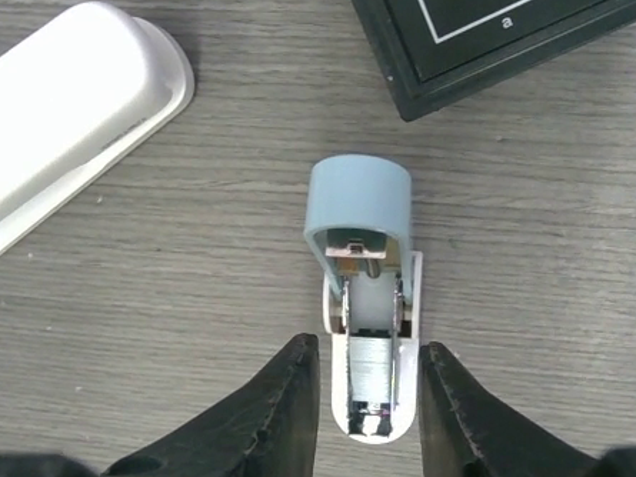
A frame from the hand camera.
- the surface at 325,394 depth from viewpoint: 8 inches.
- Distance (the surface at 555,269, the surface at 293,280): 3 inches.
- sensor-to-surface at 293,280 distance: 8 inches.
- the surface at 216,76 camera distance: 8 inches.
